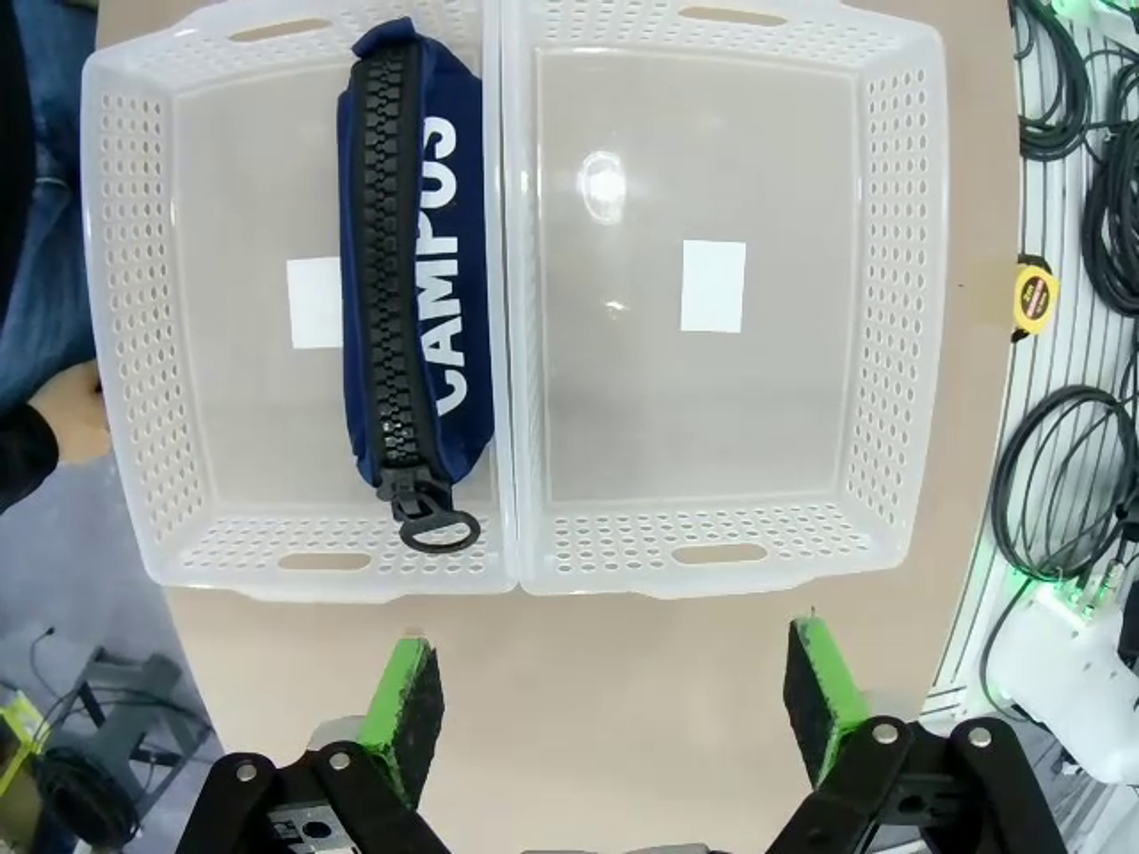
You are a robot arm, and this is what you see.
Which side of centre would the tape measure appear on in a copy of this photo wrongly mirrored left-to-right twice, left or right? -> right
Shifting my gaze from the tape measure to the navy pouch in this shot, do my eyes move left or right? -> left
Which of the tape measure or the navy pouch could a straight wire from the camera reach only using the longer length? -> the tape measure
